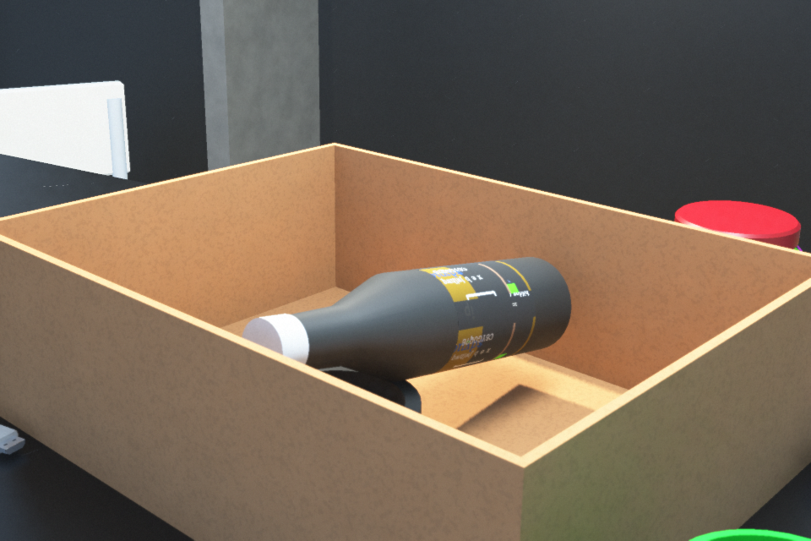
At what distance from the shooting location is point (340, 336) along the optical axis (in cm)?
53.6

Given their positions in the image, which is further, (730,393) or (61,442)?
(61,442)

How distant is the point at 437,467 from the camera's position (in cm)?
40.4

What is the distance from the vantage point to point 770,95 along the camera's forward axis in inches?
128.66

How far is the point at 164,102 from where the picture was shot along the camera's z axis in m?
3.850

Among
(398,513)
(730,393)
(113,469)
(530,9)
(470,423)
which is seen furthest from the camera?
(530,9)

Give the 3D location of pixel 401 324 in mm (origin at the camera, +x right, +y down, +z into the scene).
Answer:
(-2, 28, 558)

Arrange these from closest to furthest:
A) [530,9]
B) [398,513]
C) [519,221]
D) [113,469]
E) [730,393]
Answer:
[398,513] → [730,393] → [113,469] → [519,221] → [530,9]

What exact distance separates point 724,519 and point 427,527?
19.4 cm

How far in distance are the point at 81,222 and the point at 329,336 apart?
0.230m

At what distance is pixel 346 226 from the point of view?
2.761 feet

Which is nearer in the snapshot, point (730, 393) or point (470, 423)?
point (730, 393)

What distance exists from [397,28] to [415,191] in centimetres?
283.8

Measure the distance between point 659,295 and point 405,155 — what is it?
302.5cm

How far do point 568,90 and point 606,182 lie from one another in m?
0.322

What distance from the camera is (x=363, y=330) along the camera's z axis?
1.796 ft

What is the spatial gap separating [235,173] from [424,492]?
0.402 m

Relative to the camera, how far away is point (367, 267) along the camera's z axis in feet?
2.745

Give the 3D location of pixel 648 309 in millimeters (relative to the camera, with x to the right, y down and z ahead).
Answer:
(153, 25, 673)

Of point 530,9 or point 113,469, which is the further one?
point 530,9

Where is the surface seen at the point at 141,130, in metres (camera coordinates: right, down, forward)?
(-0.964, -0.511, 3.912)

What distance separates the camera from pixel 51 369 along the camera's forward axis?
596mm

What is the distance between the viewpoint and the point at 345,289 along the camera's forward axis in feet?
2.825
